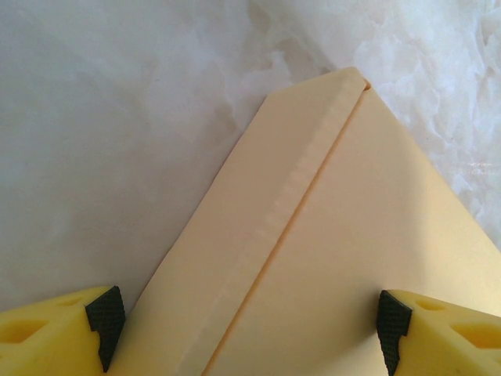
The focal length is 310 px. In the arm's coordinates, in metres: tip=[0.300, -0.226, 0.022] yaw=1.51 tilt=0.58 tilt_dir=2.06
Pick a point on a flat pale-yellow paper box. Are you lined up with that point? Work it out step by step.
Flat pale-yellow paper box: at (329, 236)
Where the gripper would land: (247, 303)
Gap right in the image ~ 0.013 m
Gap up in the image ~ 0.025 m
Image right, in the arm's axes = (cos(yaw), sin(yaw)) = (cos(1.51), sin(1.51)) = (0.061, 0.998)
Image up, in the arm's axes = (-sin(yaw), cos(yaw)) = (-0.998, 0.061)
Move = gap right * image right + gap up * image up = 0.013 * (0.061, 0.998) + 0.025 * (-0.998, 0.061) = (-0.024, 0.014) m
New position = tip + move = (0.300, -0.226) + (-0.024, 0.014) = (0.276, -0.212) m
Distance to move = sqrt((-0.024)**2 + 0.014**2) = 0.028 m
Lined up (within 0.02 m)? 0.028 >= 0.02, so no
